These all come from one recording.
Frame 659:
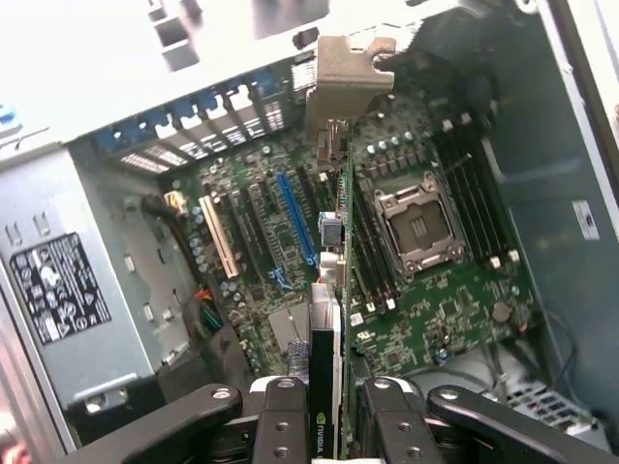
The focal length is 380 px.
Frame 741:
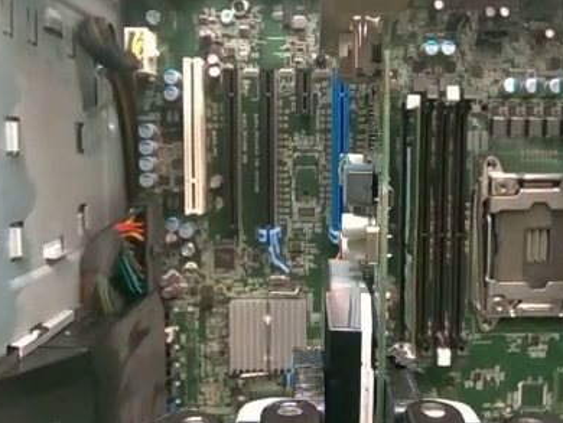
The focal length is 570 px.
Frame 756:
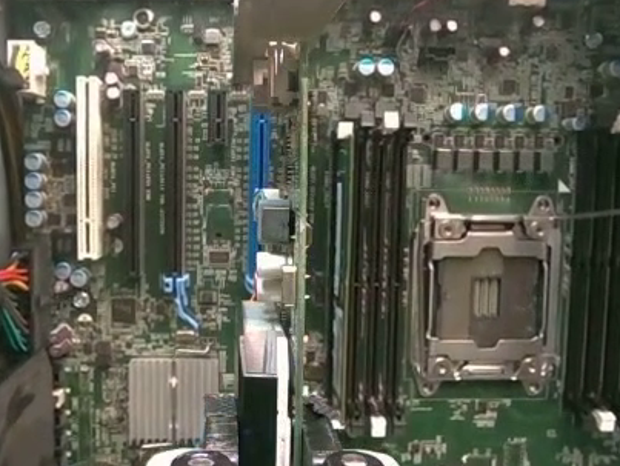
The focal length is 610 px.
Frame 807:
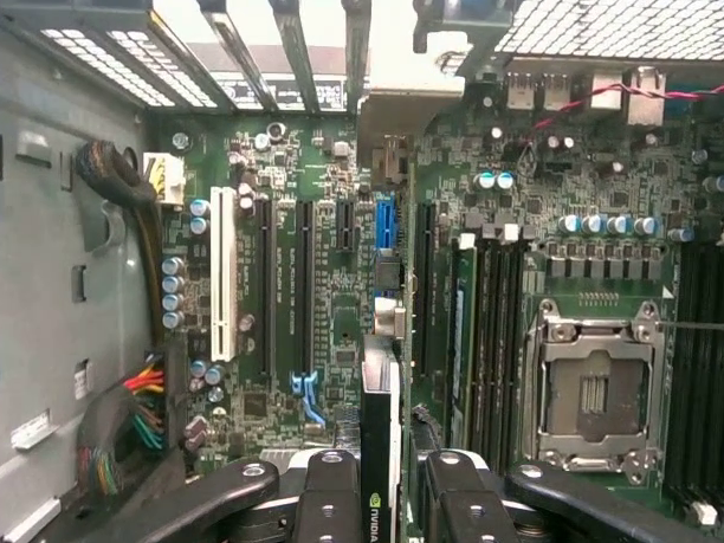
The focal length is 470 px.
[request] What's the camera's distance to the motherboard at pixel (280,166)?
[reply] About 0.240 m
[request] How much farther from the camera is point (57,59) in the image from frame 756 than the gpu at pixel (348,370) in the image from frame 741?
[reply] 0.155 m
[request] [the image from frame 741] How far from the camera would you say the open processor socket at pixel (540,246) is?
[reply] About 0.323 m
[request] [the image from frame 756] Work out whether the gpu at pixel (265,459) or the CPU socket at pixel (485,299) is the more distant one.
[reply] The CPU socket
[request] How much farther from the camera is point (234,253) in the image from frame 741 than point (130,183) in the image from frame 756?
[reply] 0.053 m
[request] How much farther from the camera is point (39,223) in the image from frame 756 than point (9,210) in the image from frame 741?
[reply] 0.065 m
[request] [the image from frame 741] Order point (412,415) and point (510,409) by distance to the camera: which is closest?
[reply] Point (412,415)
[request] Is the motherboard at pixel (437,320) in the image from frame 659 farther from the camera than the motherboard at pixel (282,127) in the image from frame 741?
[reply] Yes
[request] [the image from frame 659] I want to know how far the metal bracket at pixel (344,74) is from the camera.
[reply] About 0.113 m
